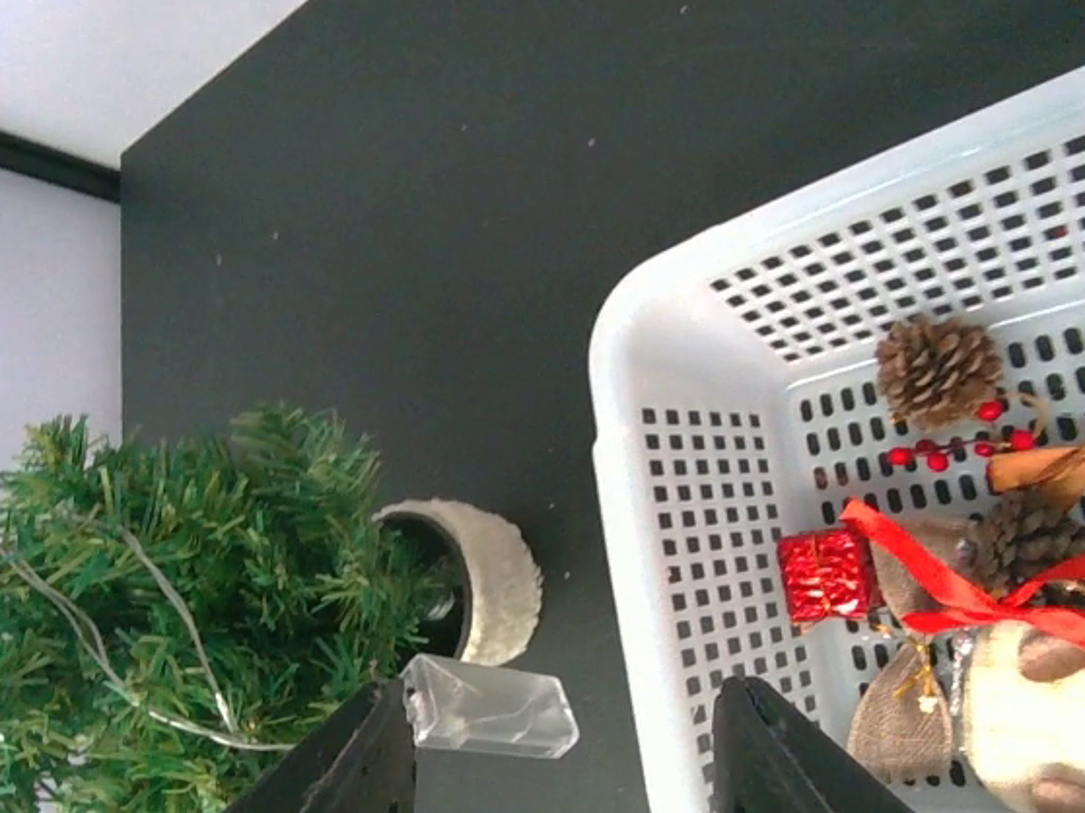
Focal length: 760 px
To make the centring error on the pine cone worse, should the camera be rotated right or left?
left

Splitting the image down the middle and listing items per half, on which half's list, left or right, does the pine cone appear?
right

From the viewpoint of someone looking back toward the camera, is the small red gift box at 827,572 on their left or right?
left

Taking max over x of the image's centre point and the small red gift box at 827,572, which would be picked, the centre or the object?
the object

